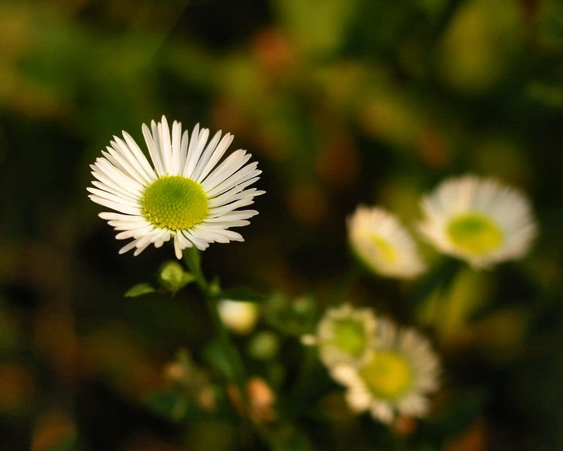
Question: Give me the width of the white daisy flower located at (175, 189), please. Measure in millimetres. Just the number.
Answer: 19

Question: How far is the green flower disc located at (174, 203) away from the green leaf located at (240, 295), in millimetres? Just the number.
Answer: 13

